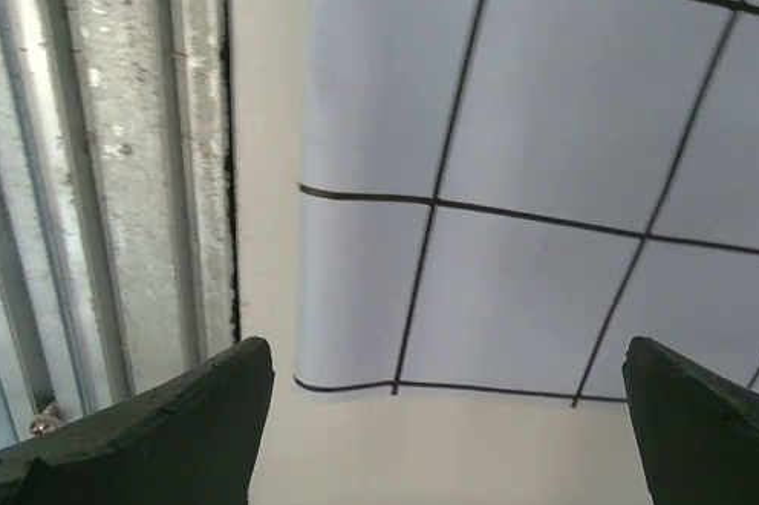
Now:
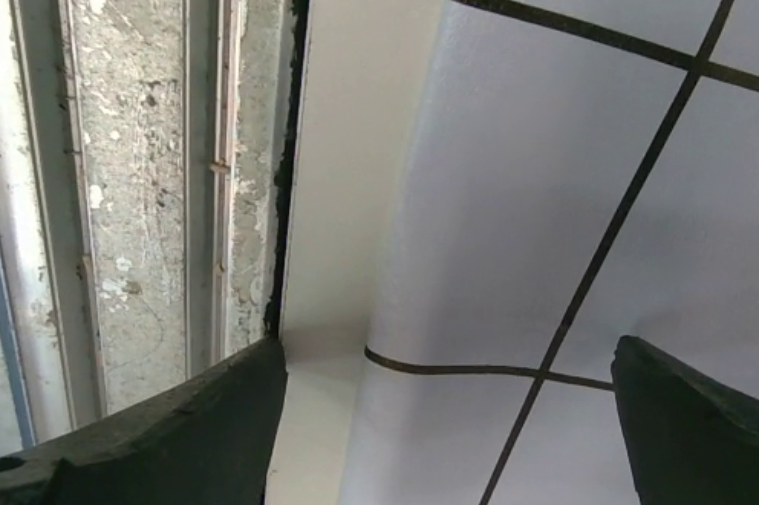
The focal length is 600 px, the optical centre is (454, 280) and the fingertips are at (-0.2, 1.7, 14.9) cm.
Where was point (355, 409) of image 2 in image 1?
[300, 236]
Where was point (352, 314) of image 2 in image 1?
[287, 155]
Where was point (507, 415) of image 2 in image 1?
[413, 240]
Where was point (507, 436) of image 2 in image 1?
[417, 260]
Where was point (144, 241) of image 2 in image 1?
[132, 110]
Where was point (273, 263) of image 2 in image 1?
[226, 123]
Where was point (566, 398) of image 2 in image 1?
[457, 222]
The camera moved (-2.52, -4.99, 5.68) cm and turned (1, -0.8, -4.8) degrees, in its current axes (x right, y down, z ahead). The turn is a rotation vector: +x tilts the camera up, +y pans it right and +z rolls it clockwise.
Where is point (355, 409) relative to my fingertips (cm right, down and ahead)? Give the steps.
In image 1: (300, 236)
Lens distortion: small
With the camera's turn undone = (300, 236) rotated by (-1, 0.8, 4.8) degrees = (313, 234)
Parallax in y = 234 - 409 = -175 px
Pixels from centre = 234 - 280 = -46 px
Depth = (focal length * move down - pixels from centre * move ahead) / parallax = (600 * (-4.99) - (-46) * 5.68) / (-175) = (-2994 - (-261.28)) / (-175) = -2732.72 / (-175) = 15.6 cm
Right of the camera = (x - centre x) * depth / focal length = (355 - 454) * 15.6 / 600 = -2.6 cm
Down from the camera = (y - centre y) * depth / focal length = (409 - 280) * 15.6 / 600 = 3.4 cm
From the fingertips = (right, down, depth) - fingertips = (-2.6, 3.4, 15.6) - (-0.2, 1.7, 14.9) = (-2.4, 1.7, 0.7) cm
Between the fingers? maybe
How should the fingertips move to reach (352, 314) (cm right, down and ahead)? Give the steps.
In image 1: (287, 155)
Lens distortion: small
With the camera's turn undone = (287, 155) rotated by (-1, 0.8, 4.8) degrees = (307, 153)
Parallax in y = 153 - 314 = -161 px
Pixels from centre = 153 - 280 = -127 px
Depth = (focal length * move down - pixels from centre * move ahead) / parallax = (600 * (-4.99) - (-127) * 5.68) / (-161) = (-2994 - (-721.36)) / (-161) = -2272.64 / (-161) = 14.1 cm
Right of the camera = (x - centre x) * depth / focal length = (352 - 454) * 14.1 / 600 = -2.4 cm
Down from the camera = (y - centre y) * depth / focal length = (314 - 280) * 14.1 / 600 = 0.8 cm
From the fingertips = (right, down, depth) - fingertips = (-2.4, 0.8, 14.1) - (-0.2, 1.7, 14.9) = (-2.2, -0.9, -0.8) cm
Between the fingers? maybe
